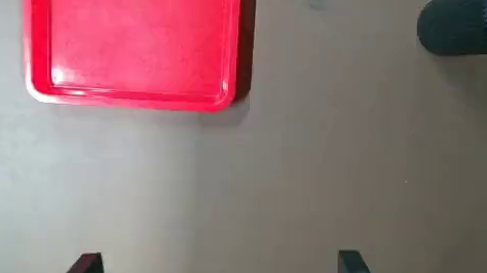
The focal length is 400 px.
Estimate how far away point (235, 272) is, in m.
0.680
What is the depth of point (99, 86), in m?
0.645
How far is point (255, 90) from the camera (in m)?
0.641
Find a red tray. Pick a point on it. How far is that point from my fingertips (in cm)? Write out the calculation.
Where the fingertips would meet: pixel (224, 254), depth ≈ 15.6 cm
Red tray: pixel (132, 20), depth ≈ 63.1 cm
Ahead = object depth − fingertip depth = 63.1 − 15.6 = 47.5 cm
Right of the fingertips ≈ -17.2 cm
Down from the fingertips ≈ -20.7 cm
Total distance = √(ahead² + right² + down²) = √(47.5² + (-17.2)² + (-20.7)²) = 54.6 cm
